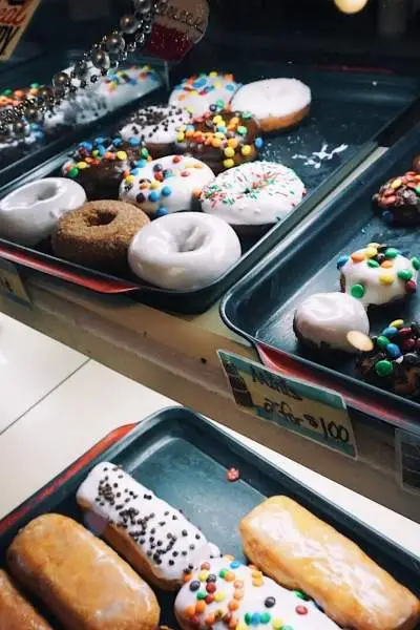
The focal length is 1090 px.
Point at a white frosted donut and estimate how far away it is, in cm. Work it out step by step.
Position in the image: (184, 251)
Edges: (128, 258), (238, 244)
Size in the image = √((238 - 128)² + (258 - 244)²) = 111 px
Real size ≈ 9.0 cm
Distance from the camera = focal length · real size / size in the image = 1090 · 9.0 / 111 = 88.4 cm
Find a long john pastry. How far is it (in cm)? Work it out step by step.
Position in the image: (143, 526)
Edges: (87, 478), (191, 569)
Size in the image = √((191 - 87)² + (569 - 478)²) = 138 px
Real size ≈ 12.2 cm
Distance from the camera = focal length · real size / size in the image = 1090 · 12.2 / 138 = 96.4 cm
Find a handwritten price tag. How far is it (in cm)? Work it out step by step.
Position in the image: (290, 403)
Edges: (218, 356), (355, 440)
Size in the image = √((355 - 218)² + (440 - 356)²) = 161 px
Real size ≈ 10.7 cm
Distance from the camera = focal length · real size / size in the image = 1090 · 10.7 / 161 = 72.4 cm
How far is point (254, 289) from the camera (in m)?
0.85
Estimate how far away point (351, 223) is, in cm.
93.9
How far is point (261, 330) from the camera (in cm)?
84.6
